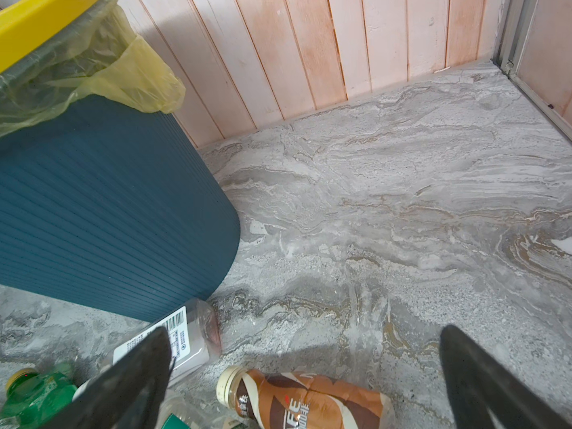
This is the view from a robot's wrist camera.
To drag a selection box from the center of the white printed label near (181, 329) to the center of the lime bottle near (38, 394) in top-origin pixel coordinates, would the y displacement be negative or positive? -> positive
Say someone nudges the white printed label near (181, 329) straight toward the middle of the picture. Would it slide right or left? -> right
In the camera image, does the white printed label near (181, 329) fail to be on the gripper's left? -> no
